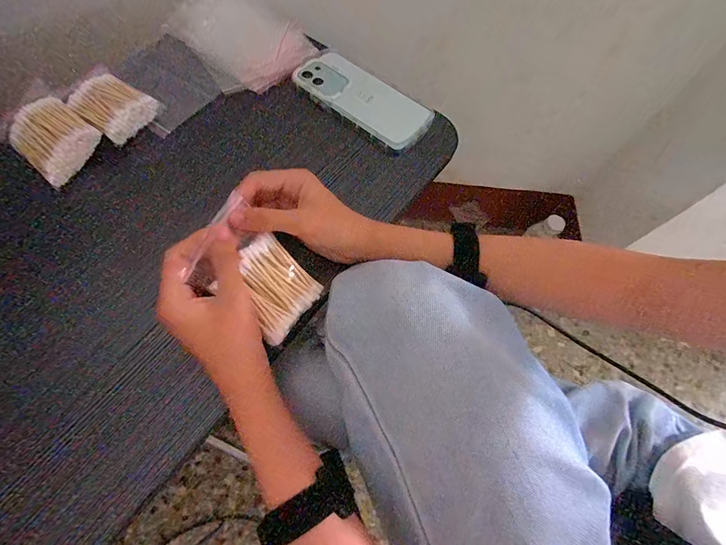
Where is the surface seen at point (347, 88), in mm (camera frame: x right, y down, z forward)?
(-18, -215, 429)

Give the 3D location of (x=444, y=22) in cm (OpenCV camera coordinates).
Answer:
(12.1, -37.3, 54.6)

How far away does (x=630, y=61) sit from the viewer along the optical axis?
0.544 metres

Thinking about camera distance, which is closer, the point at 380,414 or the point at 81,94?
the point at 380,414

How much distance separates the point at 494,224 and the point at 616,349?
544mm

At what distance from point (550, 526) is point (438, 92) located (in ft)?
2.145

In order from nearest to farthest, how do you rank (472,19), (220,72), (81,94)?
(81,94) → (220,72) → (472,19)

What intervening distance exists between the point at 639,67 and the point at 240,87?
1.899ft

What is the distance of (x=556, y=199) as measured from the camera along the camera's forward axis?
80.7 cm

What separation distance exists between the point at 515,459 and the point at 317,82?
1.385 feet

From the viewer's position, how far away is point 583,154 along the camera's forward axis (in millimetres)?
716

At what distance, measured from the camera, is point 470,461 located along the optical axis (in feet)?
0.800

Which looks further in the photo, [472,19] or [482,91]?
[482,91]

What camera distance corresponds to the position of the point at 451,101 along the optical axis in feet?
2.225

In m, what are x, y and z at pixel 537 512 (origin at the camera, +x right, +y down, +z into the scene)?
(0.117, 0.160, 0.245)

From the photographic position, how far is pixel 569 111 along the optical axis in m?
0.643

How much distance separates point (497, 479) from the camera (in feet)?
0.793

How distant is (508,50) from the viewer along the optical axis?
560 mm

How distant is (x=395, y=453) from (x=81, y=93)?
462 millimetres

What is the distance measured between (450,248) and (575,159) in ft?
1.889

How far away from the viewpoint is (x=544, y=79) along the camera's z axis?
59.5cm

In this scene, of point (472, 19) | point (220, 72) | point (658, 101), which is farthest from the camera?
point (658, 101)

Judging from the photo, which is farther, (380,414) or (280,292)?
(280,292)
